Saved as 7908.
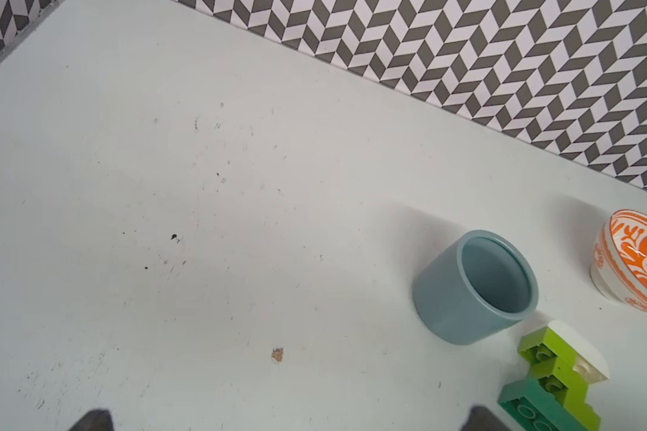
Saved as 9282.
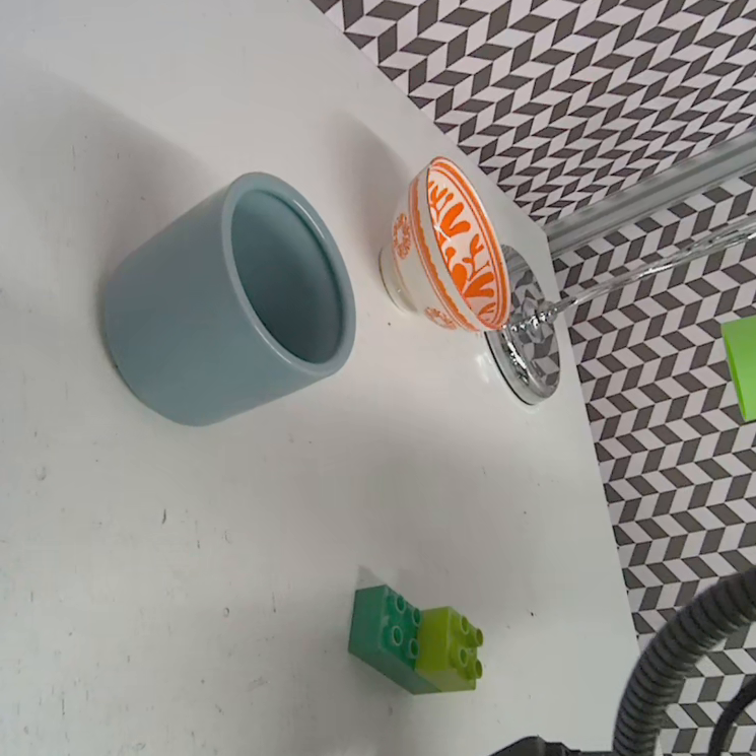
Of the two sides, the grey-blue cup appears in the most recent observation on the left.
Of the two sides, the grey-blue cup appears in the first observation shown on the right.
